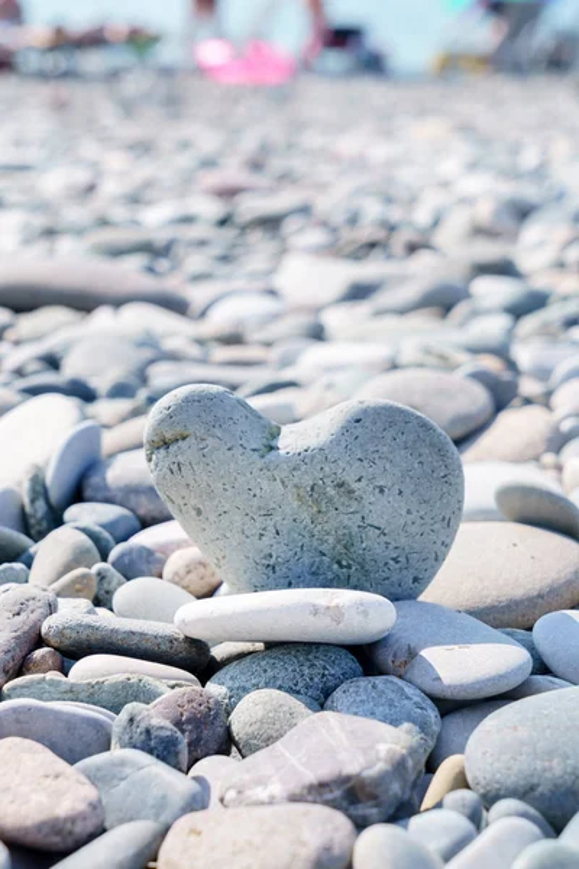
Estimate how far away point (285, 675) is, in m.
0.628
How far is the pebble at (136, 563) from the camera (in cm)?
74.6
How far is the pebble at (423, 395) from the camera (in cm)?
92.6
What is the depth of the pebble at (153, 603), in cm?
69.3
